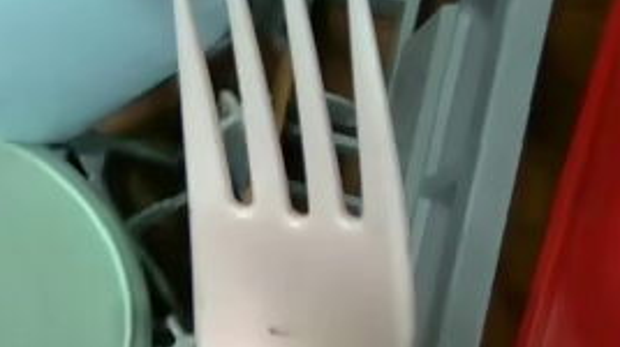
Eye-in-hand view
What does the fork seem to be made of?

Plastic

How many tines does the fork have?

Four tines

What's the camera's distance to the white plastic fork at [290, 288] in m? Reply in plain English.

From where the picture was taken, the white plastic fork at [290, 288] is about 0.089 metres away.

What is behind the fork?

A grey plastic rack

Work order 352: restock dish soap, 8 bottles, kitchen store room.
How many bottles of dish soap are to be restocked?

8 bottles

